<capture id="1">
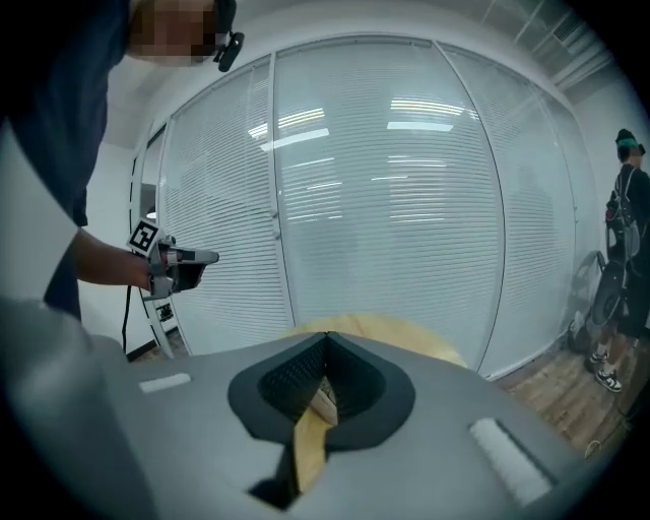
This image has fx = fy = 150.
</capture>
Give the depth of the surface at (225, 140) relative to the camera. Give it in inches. about 27.3 inches
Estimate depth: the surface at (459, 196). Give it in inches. about 19.9 inches
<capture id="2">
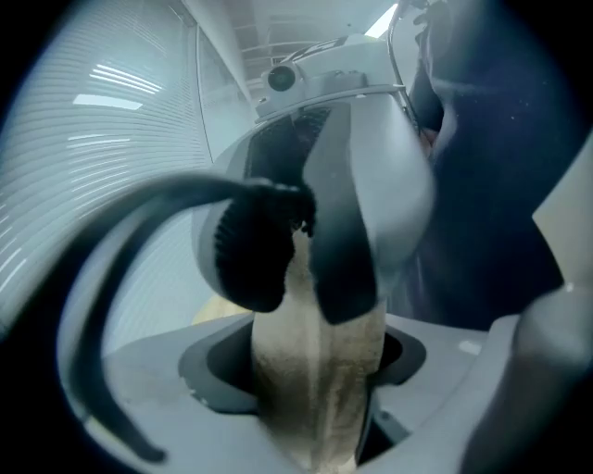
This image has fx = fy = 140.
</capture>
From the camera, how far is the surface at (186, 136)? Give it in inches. about 18.6 inches
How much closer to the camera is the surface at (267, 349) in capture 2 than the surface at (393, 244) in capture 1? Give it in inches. 20.8 inches
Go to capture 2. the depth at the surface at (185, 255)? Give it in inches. about 18.4 inches
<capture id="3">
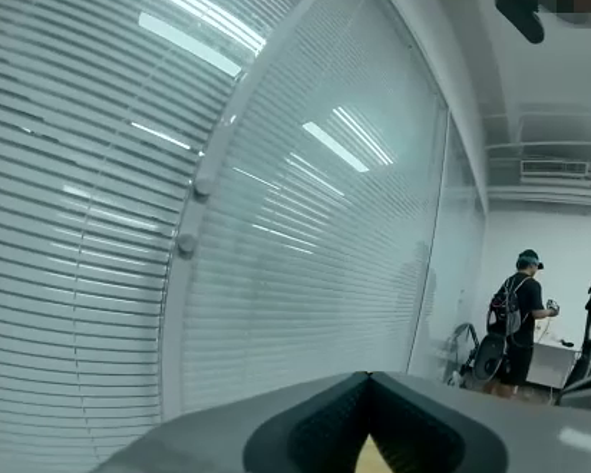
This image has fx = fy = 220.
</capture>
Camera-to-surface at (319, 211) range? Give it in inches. about 22.6 inches
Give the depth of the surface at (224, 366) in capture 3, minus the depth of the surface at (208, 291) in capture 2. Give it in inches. -5.0 inches
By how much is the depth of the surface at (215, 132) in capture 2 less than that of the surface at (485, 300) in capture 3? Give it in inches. 48.3 inches
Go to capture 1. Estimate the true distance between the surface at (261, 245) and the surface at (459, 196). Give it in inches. about 36.6 inches
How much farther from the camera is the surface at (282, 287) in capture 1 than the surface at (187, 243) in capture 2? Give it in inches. 9.3 inches
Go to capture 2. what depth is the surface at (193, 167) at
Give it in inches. about 21.5 inches
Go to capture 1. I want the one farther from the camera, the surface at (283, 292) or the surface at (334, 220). the surface at (283, 292)
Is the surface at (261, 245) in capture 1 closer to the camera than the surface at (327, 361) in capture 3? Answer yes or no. no
